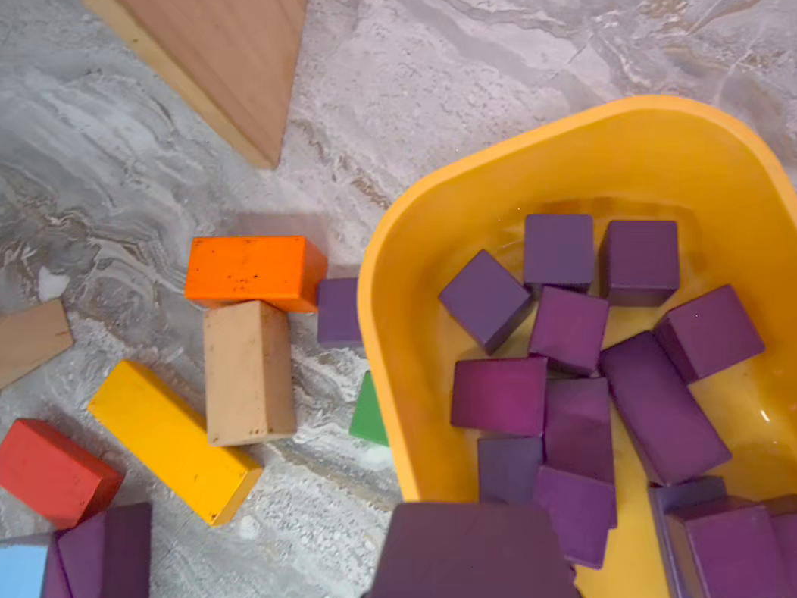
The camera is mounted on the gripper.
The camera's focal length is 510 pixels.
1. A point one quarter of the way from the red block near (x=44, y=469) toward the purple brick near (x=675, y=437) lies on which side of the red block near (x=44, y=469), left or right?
Right
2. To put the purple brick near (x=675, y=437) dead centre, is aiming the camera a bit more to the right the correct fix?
Yes
